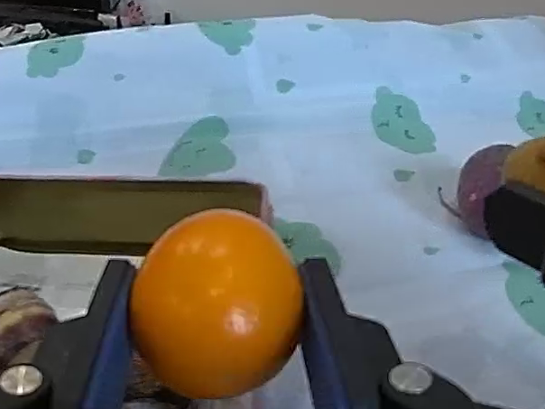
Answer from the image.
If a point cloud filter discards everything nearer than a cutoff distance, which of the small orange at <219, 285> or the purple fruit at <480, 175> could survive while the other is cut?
the purple fruit
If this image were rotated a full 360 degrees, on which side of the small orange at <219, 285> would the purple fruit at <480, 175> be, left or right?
right
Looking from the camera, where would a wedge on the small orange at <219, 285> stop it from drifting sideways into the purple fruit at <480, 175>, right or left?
right
